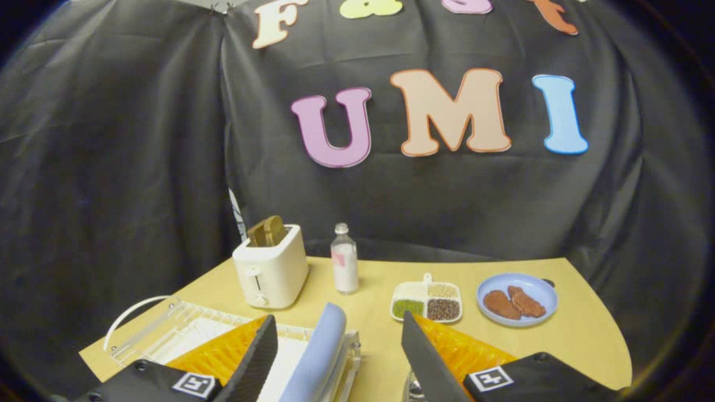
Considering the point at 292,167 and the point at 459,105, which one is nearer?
the point at 459,105

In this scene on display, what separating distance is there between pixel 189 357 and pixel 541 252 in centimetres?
98.2

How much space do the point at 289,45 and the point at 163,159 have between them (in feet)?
2.305

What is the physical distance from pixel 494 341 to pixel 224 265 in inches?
33.70

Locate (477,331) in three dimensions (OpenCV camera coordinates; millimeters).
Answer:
(249, 295, 415)

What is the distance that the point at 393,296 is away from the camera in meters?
0.567

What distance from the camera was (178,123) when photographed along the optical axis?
717 millimetres

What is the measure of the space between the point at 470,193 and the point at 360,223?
42.5 centimetres

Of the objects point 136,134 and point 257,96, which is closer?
point 136,134

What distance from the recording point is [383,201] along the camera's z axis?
926 mm

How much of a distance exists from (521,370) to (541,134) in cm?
88.9

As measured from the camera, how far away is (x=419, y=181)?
0.865m

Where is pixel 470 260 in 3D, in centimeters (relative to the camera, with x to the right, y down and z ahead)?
(42.0, 24.1, 86.2)

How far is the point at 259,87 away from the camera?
921 mm

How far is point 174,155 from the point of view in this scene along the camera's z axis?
719mm

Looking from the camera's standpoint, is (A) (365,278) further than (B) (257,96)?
No

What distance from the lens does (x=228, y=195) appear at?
978 millimetres

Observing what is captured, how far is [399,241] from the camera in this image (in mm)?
948

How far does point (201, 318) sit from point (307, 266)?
1.147 ft

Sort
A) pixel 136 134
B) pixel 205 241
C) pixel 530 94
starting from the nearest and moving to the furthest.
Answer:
pixel 136 134
pixel 530 94
pixel 205 241

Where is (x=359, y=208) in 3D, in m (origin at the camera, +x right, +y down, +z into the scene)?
(0.006, 0.033, 0.964)

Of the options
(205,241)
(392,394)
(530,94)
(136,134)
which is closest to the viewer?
(392,394)

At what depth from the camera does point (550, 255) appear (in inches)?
27.86
